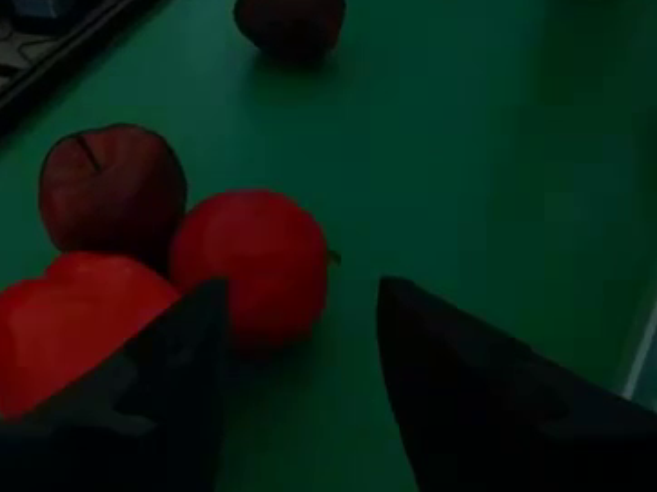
(1) If the image were rotated by four quarter turns, would the maroon apple located at (113, 187) sit on the left or right?
Solution: left
(2) Scanning the camera image from right to left, does the red pepper located at (64, 334) show up earlier than the gripper?
Solution: no
